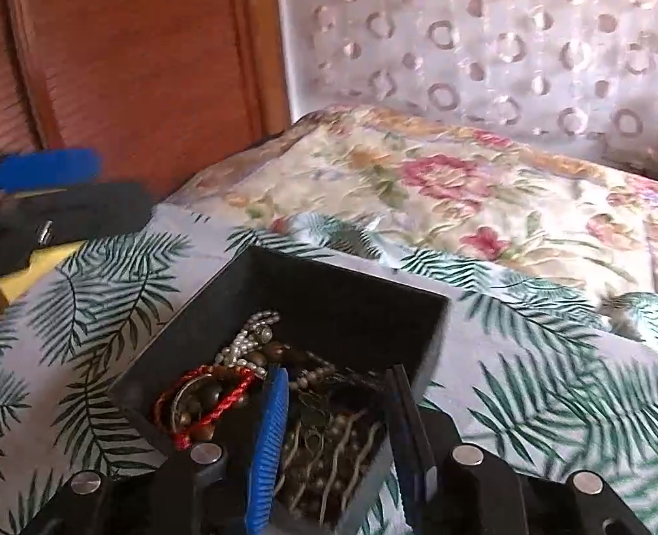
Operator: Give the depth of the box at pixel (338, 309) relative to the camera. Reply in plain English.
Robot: Approximately 22.5 cm.
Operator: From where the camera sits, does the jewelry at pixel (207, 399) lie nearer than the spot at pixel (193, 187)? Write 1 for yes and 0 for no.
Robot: 1
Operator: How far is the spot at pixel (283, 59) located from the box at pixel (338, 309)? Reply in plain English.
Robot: Roughly 221.8 cm.
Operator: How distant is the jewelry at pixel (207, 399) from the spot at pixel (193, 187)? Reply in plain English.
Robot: Straight line: 82.8 cm.
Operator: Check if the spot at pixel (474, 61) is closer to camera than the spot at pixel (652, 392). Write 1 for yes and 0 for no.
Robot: 0
